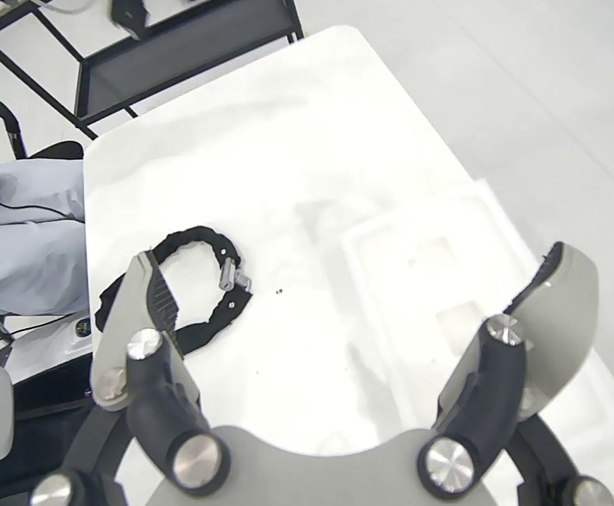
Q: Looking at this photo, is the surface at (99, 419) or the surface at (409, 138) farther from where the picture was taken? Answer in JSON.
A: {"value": "surface at (409, 138)"}
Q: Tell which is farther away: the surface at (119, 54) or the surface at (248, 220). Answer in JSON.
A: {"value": "surface at (119, 54)"}
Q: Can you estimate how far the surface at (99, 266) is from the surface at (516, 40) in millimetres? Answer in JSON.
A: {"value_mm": 1679}
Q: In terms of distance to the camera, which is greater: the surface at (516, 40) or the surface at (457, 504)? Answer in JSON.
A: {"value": "surface at (516, 40)"}
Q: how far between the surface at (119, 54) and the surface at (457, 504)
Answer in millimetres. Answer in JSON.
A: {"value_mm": 1542}
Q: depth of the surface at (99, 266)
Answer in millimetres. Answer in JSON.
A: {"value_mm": 566}
